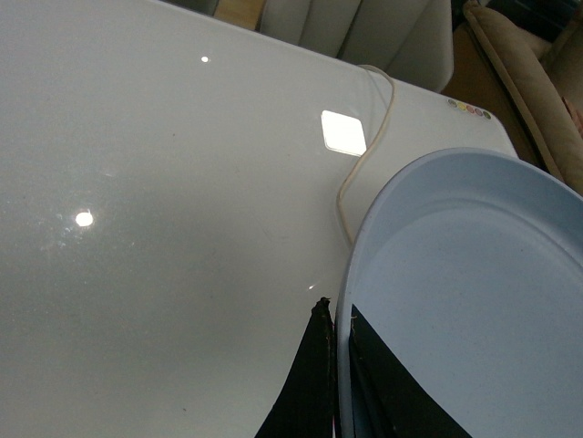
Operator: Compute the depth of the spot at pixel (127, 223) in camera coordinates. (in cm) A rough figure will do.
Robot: ~38 cm
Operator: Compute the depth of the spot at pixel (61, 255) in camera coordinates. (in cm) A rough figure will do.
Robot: ~34 cm
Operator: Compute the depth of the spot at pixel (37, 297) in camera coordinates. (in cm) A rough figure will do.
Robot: ~31 cm
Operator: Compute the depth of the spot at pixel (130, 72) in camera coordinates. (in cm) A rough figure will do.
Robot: ~48 cm
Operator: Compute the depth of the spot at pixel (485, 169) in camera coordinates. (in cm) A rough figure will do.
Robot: ~15 cm
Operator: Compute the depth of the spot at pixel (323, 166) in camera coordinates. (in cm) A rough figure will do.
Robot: ~54 cm
